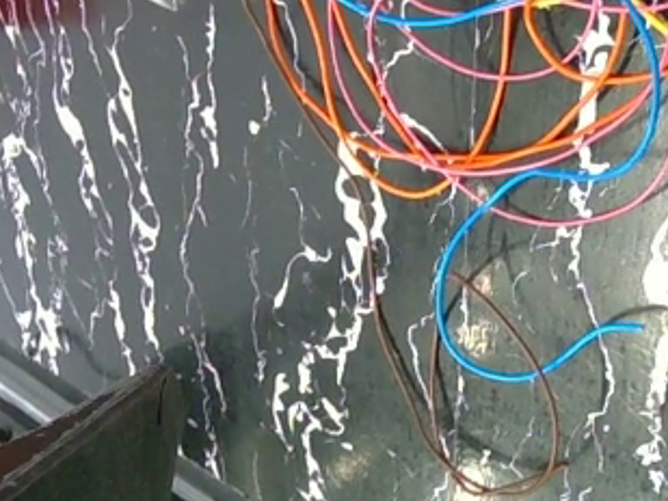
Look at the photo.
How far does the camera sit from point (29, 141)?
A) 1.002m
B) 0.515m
B
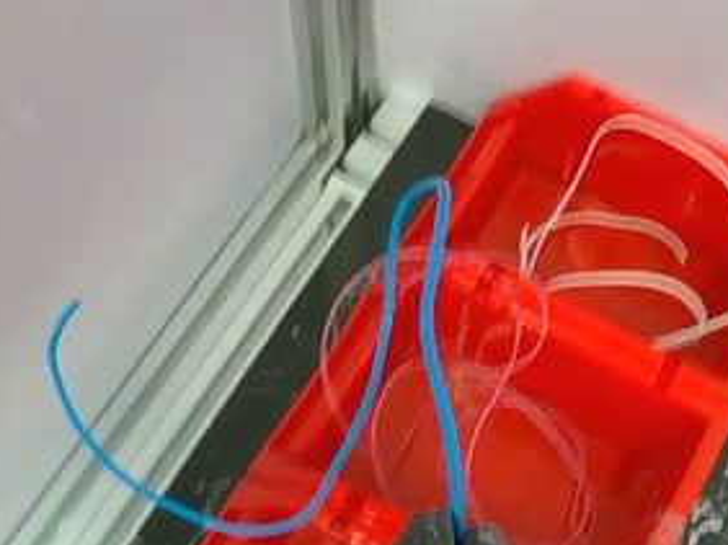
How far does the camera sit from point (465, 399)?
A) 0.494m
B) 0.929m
A
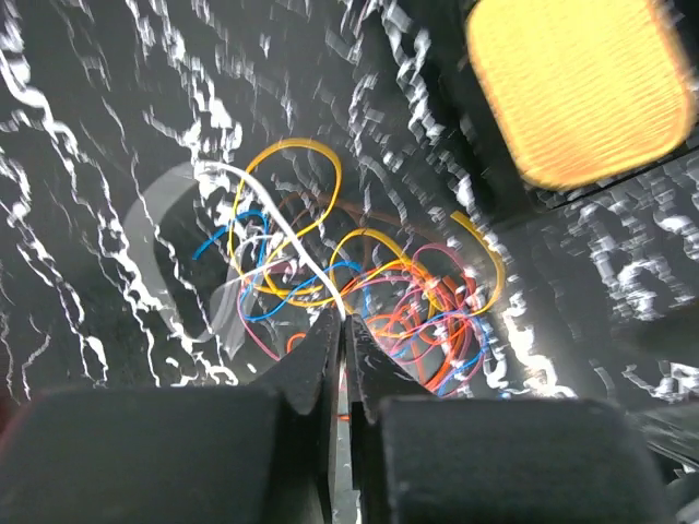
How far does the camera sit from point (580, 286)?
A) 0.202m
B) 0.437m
B
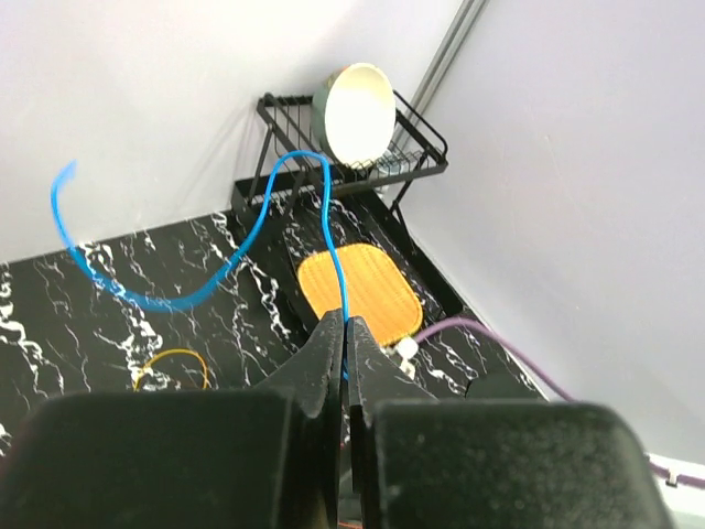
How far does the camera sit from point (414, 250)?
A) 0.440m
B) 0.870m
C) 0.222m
B
